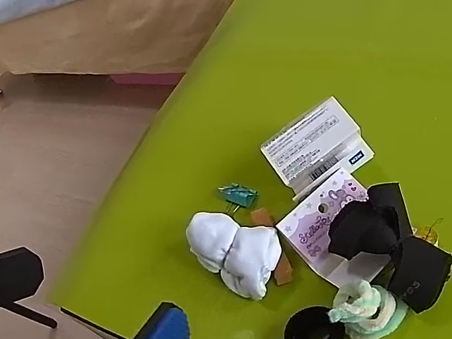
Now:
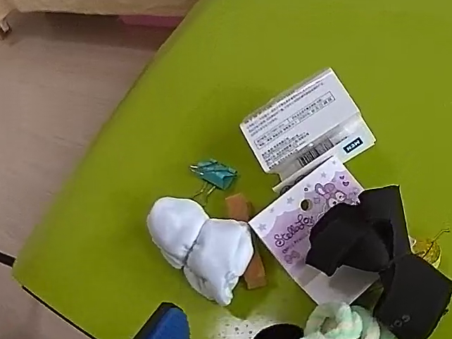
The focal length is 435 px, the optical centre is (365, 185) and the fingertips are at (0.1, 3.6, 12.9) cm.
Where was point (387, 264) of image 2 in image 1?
[395, 244]
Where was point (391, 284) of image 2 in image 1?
[400, 261]
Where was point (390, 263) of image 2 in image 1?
[398, 243]
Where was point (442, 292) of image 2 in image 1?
[443, 264]
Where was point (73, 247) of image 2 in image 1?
[110, 269]
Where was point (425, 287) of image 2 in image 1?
[428, 261]
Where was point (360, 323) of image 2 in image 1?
[379, 295]
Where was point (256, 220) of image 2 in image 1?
[282, 224]
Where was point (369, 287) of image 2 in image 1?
[382, 270]
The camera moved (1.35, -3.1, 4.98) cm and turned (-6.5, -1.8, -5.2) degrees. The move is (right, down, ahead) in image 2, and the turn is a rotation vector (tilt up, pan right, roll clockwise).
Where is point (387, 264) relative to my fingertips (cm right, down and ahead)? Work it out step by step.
Same point in image 1: (395, 244)
Lens distortion: small
With the camera's turn undone = (395, 244) rotated by (6.5, 1.8, 5.2) degrees = (405, 198)
Disparity in y = 198 - 264 = -66 px
Pixels from centre = 198 - 185 = 13 px
Depth = (focal length * move down - pixels from centre * move ahead) / disparity = (435 * (-3.1) - 13 * 4.98) / (-66) = (-1348.5 - 64.74) / (-66) = -1413.24 / (-66) = 21.4 cm
Right of the camera = (x - centre x) * depth / focal length = (387 - 365) * 21.4 / 435 = 1.1 cm
Down from the camera = (y - centre y) * depth / focal length = (264 - 185) * 21.4 / 435 = 3.9 cm
From the fingertips = (right, down, depth) - fingertips = (1.1, 3.9, 21.4) - (0.1, 3.6, 12.9) = (1.0, 0.3, 8.5) cm
Between the fingers? no
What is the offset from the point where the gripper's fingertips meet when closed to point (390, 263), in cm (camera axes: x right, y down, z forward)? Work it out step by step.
Same point in image 1: (398, 243)
Lens distortion: small
With the camera's turn undone = (398, 243) rotated by (6.5, 1.8, 5.2) degrees = (408, 197)
Disparity in y = 197 - 263 = -66 px
Pixels from centre = 197 - 185 = 12 px
Depth = (focal length * move down - pixels from centre * move ahead) / disparity = (435 * (-3.1) - 12 * 4.98) / (-66) = (-1348.5 - 59.76) / (-66) = -1408.26 / (-66) = 21.3 cm
Right of the camera = (x - centre x) * depth / focal length = (390 - 365) * 21.3 / 435 = 1.2 cm
Down from the camera = (y - centre y) * depth / focal length = (263 - 185) * 21.3 / 435 = 3.8 cm
From the fingertips = (right, down, depth) - fingertips = (1.2, 3.8, 21.3) - (0.1, 3.6, 12.9) = (1.1, 0.2, 8.4) cm
Between the fingers? no
